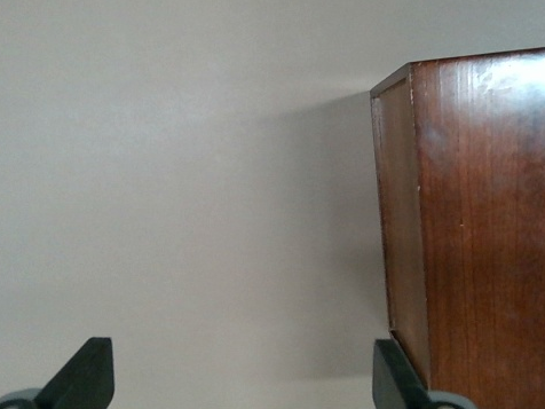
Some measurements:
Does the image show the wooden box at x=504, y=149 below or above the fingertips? Above.
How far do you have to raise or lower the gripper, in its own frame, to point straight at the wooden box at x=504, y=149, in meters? Up: 0.082 meters.
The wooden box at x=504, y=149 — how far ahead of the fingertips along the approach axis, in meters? About 0.238 meters.
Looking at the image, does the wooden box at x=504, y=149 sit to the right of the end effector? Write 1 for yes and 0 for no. 1
